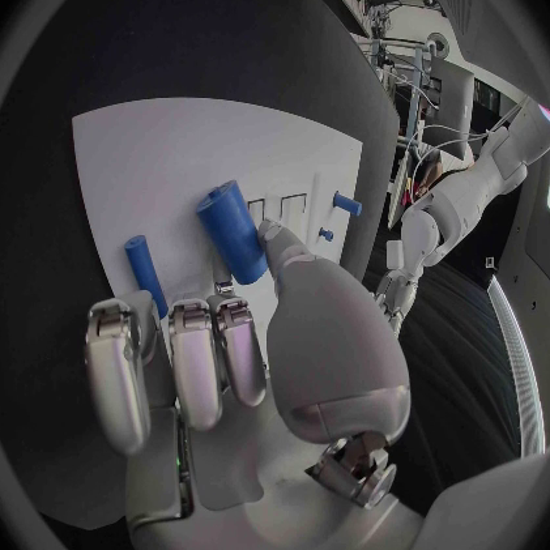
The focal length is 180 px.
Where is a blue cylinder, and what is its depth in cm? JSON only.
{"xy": [231, 233], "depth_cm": 11.9}
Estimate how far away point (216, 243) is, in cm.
12.5
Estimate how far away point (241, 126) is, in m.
0.122
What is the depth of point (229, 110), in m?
0.111
